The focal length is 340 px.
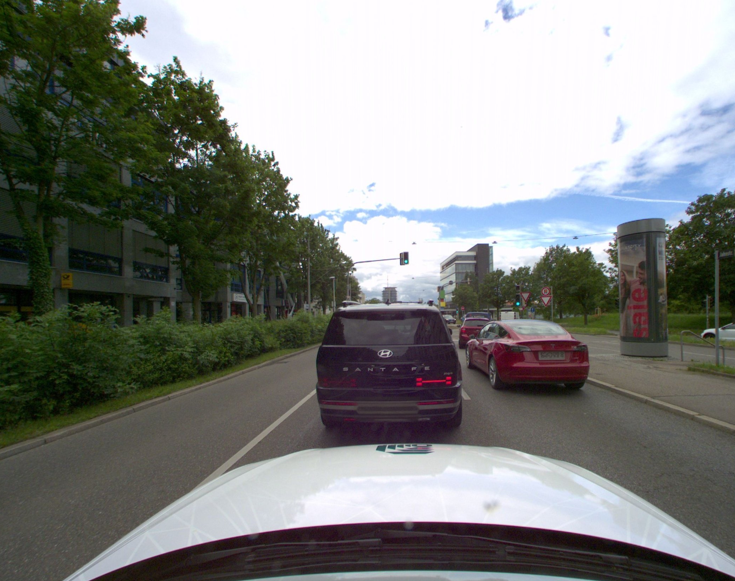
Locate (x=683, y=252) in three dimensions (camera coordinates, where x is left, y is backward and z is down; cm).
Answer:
(-3248, -3247, -383)

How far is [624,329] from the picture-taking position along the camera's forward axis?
11.6 meters

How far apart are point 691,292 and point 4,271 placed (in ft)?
157

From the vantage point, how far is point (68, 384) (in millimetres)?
6189

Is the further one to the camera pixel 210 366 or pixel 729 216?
pixel 729 216

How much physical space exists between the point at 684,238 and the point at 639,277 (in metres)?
25.8

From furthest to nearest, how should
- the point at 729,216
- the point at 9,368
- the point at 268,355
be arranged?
1. the point at 729,216
2. the point at 268,355
3. the point at 9,368

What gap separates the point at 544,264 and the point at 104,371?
6230 centimetres

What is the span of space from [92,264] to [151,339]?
44.0 feet

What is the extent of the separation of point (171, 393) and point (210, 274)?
12.7 meters

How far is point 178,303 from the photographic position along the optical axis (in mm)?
27884

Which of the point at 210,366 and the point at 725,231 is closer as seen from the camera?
the point at 210,366

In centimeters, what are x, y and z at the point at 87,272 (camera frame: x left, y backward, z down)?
(1374, -1858, -78)

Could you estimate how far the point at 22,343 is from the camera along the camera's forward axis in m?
5.54

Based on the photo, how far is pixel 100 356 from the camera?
21.7 ft

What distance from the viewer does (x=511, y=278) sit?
5518cm

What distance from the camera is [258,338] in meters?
13.8

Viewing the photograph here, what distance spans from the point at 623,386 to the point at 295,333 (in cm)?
1350

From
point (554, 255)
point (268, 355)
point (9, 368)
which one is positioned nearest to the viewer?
point (9, 368)

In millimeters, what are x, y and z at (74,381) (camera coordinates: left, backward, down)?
(4977, -6303, 1564)

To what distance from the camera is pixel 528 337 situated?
6043 millimetres

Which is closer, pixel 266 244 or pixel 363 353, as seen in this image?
pixel 363 353

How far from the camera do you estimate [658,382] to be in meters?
6.40
